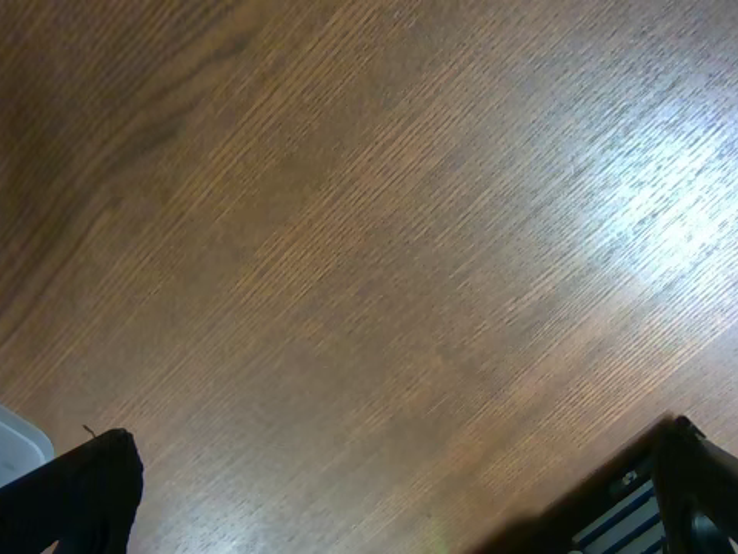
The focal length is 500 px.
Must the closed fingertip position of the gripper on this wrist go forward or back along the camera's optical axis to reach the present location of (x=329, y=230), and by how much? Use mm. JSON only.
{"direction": "forward", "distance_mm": 156}

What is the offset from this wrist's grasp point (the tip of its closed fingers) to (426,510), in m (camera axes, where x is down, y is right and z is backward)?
(0.115, 0.036, -0.224)

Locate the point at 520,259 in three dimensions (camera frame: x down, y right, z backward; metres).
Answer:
(-0.009, 0.080, -0.261)

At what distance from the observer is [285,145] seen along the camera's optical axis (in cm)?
23.5

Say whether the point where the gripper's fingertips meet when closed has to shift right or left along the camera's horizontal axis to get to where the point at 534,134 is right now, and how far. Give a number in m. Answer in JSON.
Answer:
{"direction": "right", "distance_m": 0.078}

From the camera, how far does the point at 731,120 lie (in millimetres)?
239

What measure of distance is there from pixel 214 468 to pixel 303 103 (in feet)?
0.71

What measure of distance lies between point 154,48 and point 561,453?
313 mm

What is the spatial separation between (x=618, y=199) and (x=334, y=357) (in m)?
0.17

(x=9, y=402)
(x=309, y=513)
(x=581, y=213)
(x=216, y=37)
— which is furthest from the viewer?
(x=309, y=513)

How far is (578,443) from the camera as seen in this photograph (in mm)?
306

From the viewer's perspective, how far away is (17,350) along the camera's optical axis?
26.7 cm

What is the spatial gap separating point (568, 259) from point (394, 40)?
0.461 ft

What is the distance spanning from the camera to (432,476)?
30.9cm

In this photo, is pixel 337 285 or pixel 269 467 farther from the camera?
pixel 269 467

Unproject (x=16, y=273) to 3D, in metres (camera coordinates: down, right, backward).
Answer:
(-0.002, -0.177, -0.252)

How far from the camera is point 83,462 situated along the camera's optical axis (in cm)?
8.0

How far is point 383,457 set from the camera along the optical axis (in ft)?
0.99

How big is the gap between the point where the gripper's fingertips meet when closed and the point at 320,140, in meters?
0.17

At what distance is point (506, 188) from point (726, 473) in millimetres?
189

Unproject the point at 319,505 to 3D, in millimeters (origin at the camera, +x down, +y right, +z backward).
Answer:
(143, -31, -313)

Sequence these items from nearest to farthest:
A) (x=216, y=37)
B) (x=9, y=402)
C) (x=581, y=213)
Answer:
1. (x=216, y=37)
2. (x=581, y=213)
3. (x=9, y=402)

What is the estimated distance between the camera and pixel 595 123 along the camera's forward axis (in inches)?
9.35

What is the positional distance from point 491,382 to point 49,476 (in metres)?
0.25

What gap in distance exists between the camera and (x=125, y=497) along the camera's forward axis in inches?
3.58

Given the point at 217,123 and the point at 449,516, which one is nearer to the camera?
the point at 217,123
